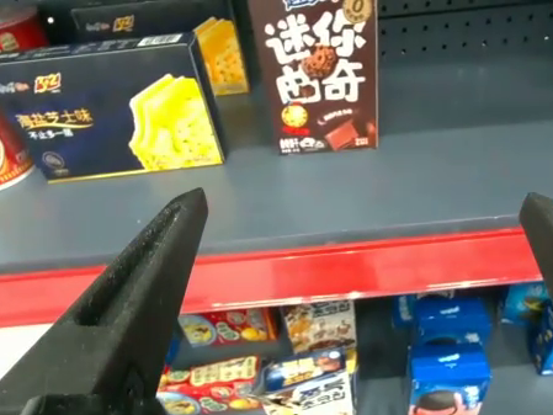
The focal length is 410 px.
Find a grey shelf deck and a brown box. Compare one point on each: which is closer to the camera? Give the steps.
Grey shelf deck: at (509, 124), depth ≈ 37.5 cm
Brown box: at (314, 35), depth ≈ 28.7 cm
Depths: 28.7 < 37.5
Closer to the camera: brown box
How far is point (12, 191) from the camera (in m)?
0.346
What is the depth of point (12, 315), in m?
0.286
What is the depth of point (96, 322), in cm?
8.0
